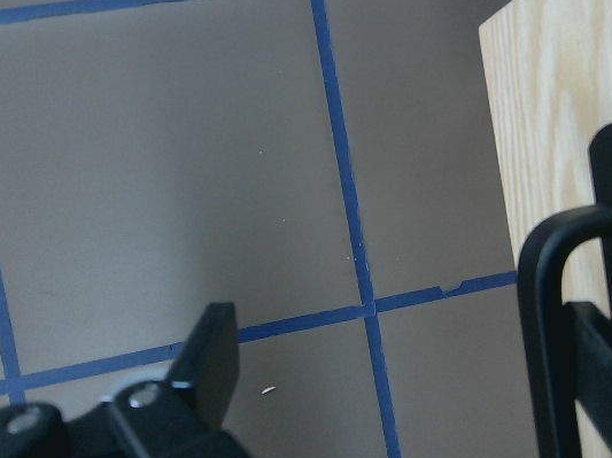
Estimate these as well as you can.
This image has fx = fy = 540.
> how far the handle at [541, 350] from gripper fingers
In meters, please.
0.041 m
